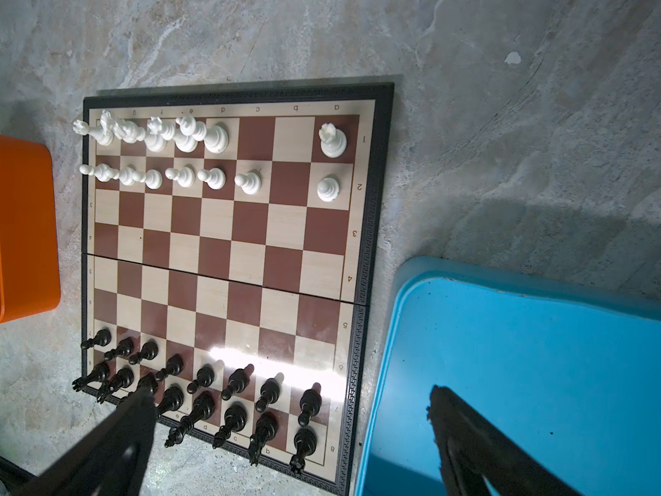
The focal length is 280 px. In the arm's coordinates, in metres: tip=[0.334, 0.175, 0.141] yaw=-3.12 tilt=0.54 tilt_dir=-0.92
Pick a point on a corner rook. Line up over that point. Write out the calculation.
Corner rook: pixel (332, 139)
Where the gripper would land: (340, 310)
Offset right in the image ≈ -0.002 m
Offset up in the image ≈ 0.108 m
Image right, in the arm's axes = (cos(yaw), sin(yaw)) = (cos(-3.12), sin(-3.12)) = (-1.000, -0.022)
Image up, in the arm's axes = (-sin(yaw), cos(yaw)) = (0.022, -1.000)
Move = offset right × image right + offset up × image up = -0.002 × (-1.000, -0.022) + 0.108 × (0.022, -1.000) = (0.004, -0.108) m
New position = tip + move = (0.334, 0.175) + (0.004, -0.108) = (0.338, 0.067) m
Length of the move = √(0.004² + (-0.108)²) = 0.108 m
Already lined up (within 0.02 m)? 0.108 ≥ 0.02, so no
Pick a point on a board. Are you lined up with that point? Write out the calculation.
Board: pixel (222, 240)
Where the gripper would land: (340, 310)
Offset right in the image ≈ -0.099 m
Offset up in the image ≈ 0.047 m
Image right, in the arm's axes = (cos(yaw), sin(yaw)) = (cos(-3.12), sin(-3.12)) = (-1.000, -0.022)
Image up, in the arm's axes = (-sin(yaw), cos(yaw)) = (0.022, -1.000)
Move = offset right × image right + offset up × image up = -0.099 × (-1.000, -0.022) + 0.047 × (0.022, -1.000) = (0.100, -0.045) m
New position = tip + move = (0.334, 0.175) + (0.100, -0.045) = (0.434, 0.130) m
Length of the move = √(0.100² + (-0.045)²) = 0.110 m
Lined up (within 0.02 m)? 0.110 ≥ 0.02, so no
